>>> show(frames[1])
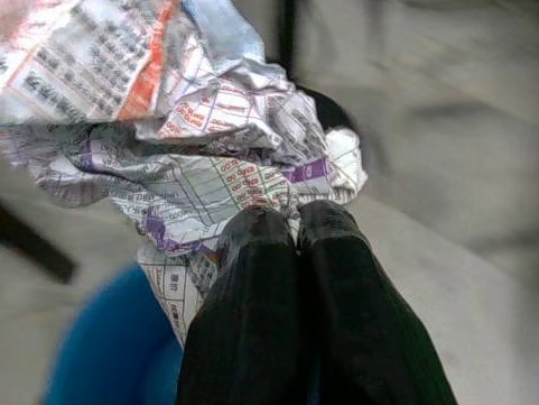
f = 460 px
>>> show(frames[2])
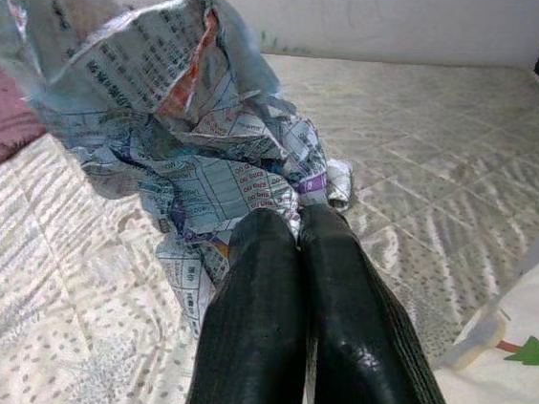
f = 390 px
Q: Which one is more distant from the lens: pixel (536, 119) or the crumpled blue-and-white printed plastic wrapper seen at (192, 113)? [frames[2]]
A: pixel (536, 119)
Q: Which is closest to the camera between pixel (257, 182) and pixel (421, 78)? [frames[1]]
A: pixel (257, 182)
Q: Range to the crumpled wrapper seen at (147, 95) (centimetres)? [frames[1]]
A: 10 centimeters
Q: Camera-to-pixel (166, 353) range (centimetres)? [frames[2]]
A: 46 centimeters
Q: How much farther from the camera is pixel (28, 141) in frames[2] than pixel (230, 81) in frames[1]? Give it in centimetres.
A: 71 centimeters
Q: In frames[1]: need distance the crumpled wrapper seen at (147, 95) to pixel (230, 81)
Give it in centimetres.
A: 2 centimeters
